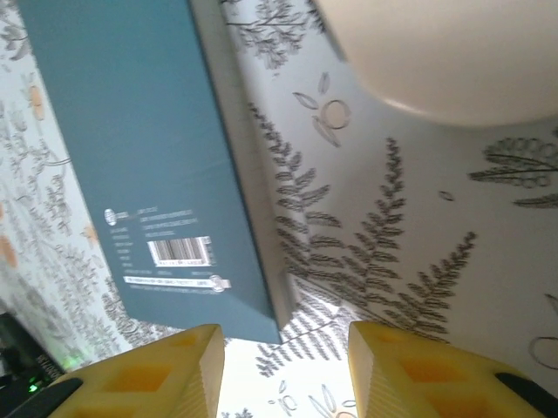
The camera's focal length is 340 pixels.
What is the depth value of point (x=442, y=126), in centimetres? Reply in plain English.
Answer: From the lens, point (x=442, y=126) is about 7.4 centimetres away.
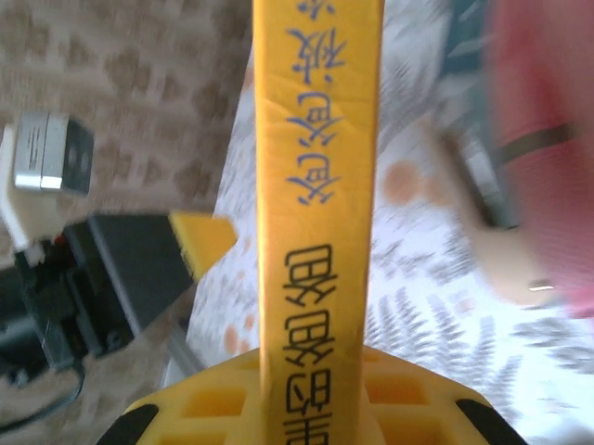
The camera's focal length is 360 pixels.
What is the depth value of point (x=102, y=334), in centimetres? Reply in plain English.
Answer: From the lens, point (x=102, y=334) is about 16.5 centimetres away.
